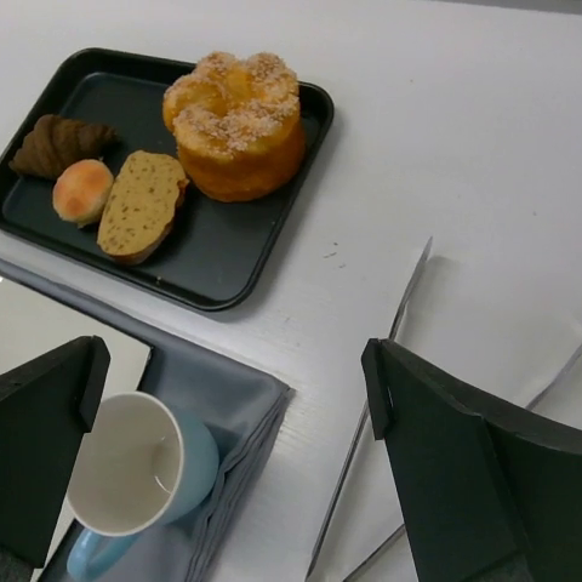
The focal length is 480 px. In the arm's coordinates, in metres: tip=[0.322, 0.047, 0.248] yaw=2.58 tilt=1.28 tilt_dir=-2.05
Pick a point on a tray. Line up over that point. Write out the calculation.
Tray: pixel (205, 267)
Going straight down, the gripper lands at: (325, 428)
Offset right in the image ~ -0.101 m
Offset up in the image ~ 0.143 m
Image right, in the arm's axes = (cos(yaw), sin(yaw)) = (cos(2.58), sin(2.58)) = (-0.846, 0.533)
Image up, in the arm's axes = (-sin(yaw), cos(yaw)) = (-0.533, -0.846)
Move = offset right * image right + offset up * image up = -0.101 * (-0.846, 0.533) + 0.143 * (-0.533, -0.846) = (0.009, -0.175) m
New position = tip + move = (0.322, 0.047) + (0.009, -0.175) = (0.331, -0.128) m
Length of the move = sqrt(0.009**2 + (-0.175)**2) = 0.175 m
Lined up already (within 0.02 m)? 0.175 >= 0.02, so no
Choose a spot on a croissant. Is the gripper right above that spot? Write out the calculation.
Croissant: pixel (60, 142)
Going straight down, the gripper lands at: (325, 428)
Offset right in the image ~ -0.249 m
Offset up in the image ~ 0.281 m
Image right, in the arm's axes = (cos(yaw), sin(yaw)) = (cos(2.58), sin(2.58)) = (-0.846, 0.533)
Image up, in the arm's axes = (-sin(yaw), cos(yaw)) = (-0.533, -0.846)
Move = offset right * image right + offset up * image up = -0.249 * (-0.846, 0.533) + 0.281 * (-0.533, -0.846) = (0.061, -0.370) m
New position = tip + move = (0.322, 0.047) + (0.061, -0.370) = (0.383, -0.323) m
Length of the move = sqrt(0.061**2 + (-0.370)**2) = 0.375 m
Lined up (within 0.02 m)? 0.375 >= 0.02, so no
